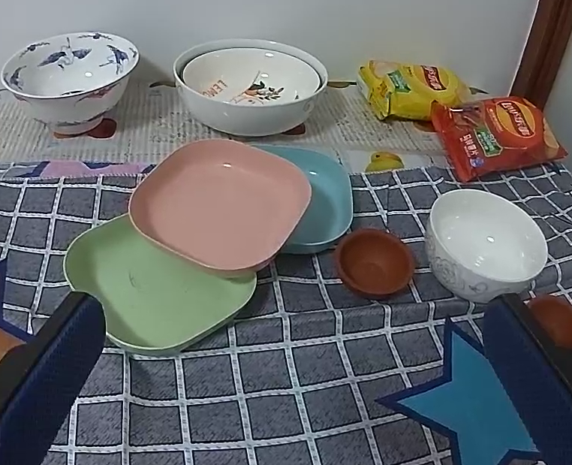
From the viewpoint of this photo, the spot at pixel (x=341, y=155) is 54.9 cm away.
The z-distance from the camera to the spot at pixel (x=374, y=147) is 58.0 cm.
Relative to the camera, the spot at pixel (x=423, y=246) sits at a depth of 46.2 cm.
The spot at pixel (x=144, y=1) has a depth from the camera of 56.0 cm.
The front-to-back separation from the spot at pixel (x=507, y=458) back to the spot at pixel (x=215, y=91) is 30.5 cm.
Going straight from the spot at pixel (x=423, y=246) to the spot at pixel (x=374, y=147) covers 17.3 cm.
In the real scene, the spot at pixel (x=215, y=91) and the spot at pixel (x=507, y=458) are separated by 55.0 cm, point to point.
